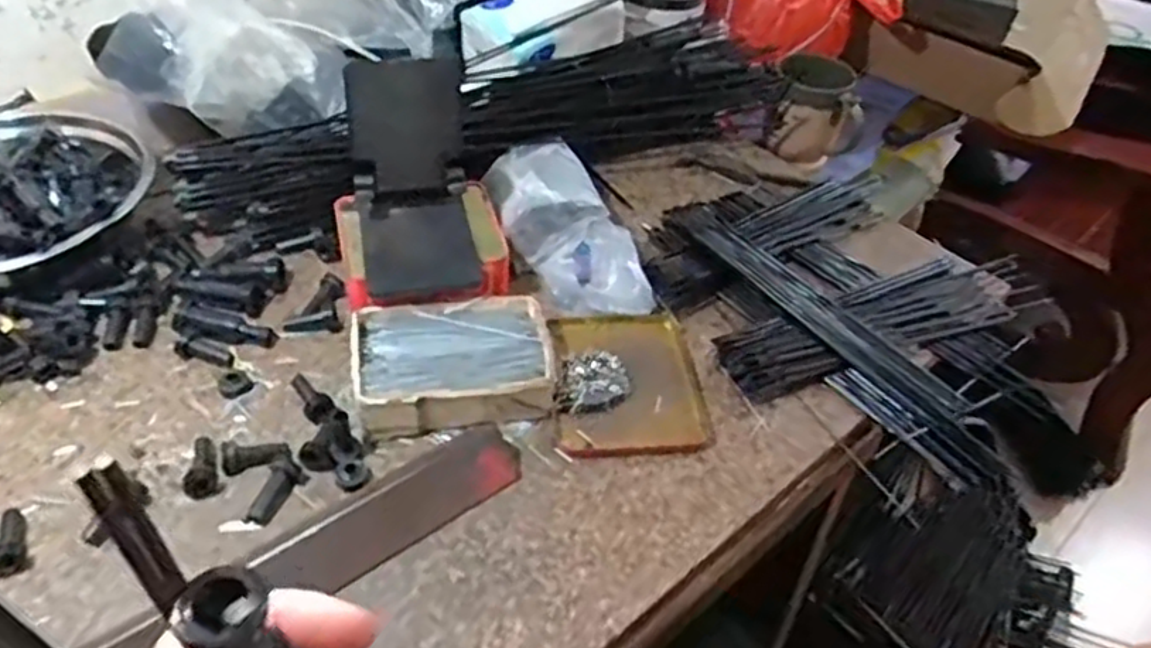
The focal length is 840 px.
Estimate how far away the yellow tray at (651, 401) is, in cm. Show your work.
Edge pixels: (556, 427), (712, 428)
True size ≈ 10.8 cm
Size in pixels = √((712 − 556)² + (428 − 427)²) = 156 px
Distance from the camera = focal length × true size ÷ size in pixels = 840 × 10.8 ÷ 156 = 58.2 cm
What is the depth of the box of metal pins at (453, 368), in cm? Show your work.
Edge pixels: (350, 376), (554, 354)
True size ≈ 13.8 cm
Size in pixels = √((554 − 350)² + (376 − 354)²) = 205 px
Distance from the camera = focal length × true size ÷ size in pixels = 840 × 13.8 ÷ 205 = 56.5 cm
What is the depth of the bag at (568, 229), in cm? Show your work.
Edge pixels: (520, 145), (625, 315)
True size ≈ 16.1 cm
Size in pixels = √((625 − 520)² + (315 − 145)²) = 200 px
Distance from the camera = focal length × true size ÷ size in pixels = 840 × 16.1 ÷ 200 = 67.6 cm
